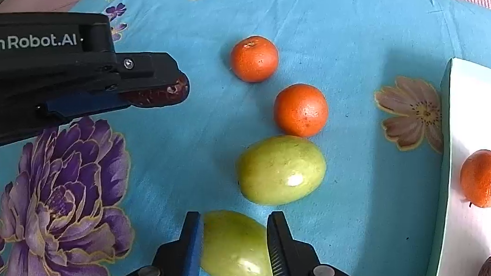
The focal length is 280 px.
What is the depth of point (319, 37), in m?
0.233
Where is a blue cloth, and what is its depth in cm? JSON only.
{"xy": [344, 35], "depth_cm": 22.8}
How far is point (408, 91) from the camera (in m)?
0.184
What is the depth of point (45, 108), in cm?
13.0
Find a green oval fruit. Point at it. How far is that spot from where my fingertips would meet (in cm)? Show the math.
Where the fingertips would meet: pixel (234, 225), depth ≈ 12.9 cm
Green oval fruit: pixel (278, 170), depth ≈ 14.4 cm
Forward = object depth - fingertip depth = 14.4 - 12.9 = 1.5 cm
Right of the fingertips ≈ 2.3 cm
Down from the fingertips ≈ -2.5 cm
Straight-line distance = √(forward² + right² + down²) = √(1.5² + 2.3² + (-2.5)²) = 3.7 cm
